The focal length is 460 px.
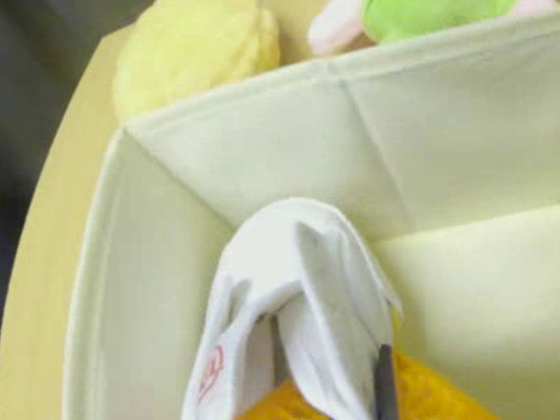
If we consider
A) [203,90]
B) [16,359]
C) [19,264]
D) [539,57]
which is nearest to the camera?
[539,57]

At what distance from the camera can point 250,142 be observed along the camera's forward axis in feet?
0.665

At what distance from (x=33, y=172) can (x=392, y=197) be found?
0.718 metres

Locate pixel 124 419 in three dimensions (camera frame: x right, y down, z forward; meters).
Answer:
(-0.060, 0.086, 0.147)

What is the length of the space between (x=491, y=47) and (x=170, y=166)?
0.153 meters

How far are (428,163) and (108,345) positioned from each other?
16.7 cm

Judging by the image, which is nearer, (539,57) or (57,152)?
(539,57)

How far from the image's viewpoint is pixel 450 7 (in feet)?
0.869

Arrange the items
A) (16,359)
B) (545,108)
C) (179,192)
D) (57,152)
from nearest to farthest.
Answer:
(545,108) → (179,192) → (16,359) → (57,152)

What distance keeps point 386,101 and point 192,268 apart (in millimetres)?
124

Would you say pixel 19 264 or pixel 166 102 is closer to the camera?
pixel 166 102

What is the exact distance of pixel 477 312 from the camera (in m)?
0.241

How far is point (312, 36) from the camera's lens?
0.362 metres

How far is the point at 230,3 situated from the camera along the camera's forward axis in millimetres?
368

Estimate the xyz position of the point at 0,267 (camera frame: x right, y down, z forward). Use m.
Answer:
(-0.473, 0.115, 0.673)

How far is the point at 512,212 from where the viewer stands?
25.5cm

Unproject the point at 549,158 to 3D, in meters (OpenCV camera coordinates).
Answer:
(0.132, -0.028, 0.201)

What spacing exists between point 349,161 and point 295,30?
31.6cm

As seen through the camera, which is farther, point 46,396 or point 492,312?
point 46,396

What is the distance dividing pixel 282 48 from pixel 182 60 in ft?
0.447

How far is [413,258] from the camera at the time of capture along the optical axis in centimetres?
27.6

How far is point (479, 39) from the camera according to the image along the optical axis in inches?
5.56

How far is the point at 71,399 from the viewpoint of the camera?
5.27 inches
